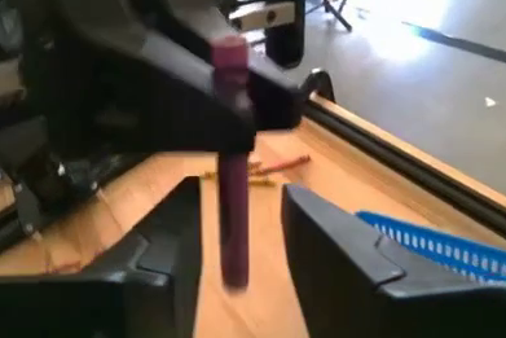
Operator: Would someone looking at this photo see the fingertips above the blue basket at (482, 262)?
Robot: Yes.
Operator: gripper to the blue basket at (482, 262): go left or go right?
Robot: Right.
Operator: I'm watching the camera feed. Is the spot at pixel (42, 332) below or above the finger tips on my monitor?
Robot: Below.
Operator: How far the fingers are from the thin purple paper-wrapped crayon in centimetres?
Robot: 3.7 cm.
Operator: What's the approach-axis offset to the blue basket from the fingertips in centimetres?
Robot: 19.7 cm.
